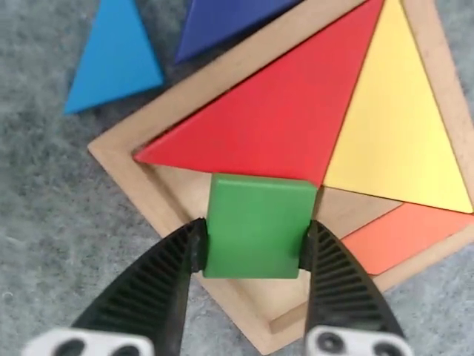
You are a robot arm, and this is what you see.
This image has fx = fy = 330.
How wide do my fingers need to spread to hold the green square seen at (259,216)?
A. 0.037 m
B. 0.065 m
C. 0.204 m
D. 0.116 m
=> A
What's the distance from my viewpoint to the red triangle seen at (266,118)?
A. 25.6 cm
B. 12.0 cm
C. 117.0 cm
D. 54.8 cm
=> B
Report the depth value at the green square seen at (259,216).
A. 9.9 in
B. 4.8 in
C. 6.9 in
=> B
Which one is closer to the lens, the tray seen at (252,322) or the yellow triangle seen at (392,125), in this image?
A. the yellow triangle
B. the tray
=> A
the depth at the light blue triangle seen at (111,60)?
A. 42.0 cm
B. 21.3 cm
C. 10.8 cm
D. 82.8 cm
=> C
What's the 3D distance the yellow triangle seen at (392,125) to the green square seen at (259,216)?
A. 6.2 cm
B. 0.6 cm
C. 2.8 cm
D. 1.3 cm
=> A
